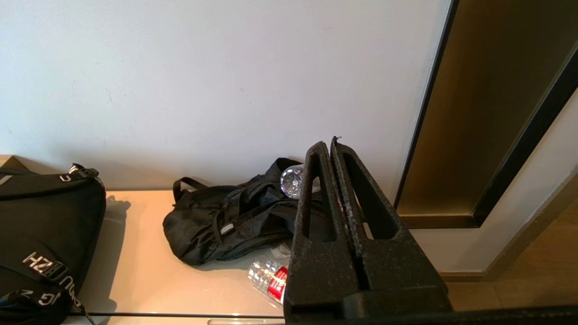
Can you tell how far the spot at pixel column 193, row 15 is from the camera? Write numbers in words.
Fifty-five centimetres
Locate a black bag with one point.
column 226, row 221
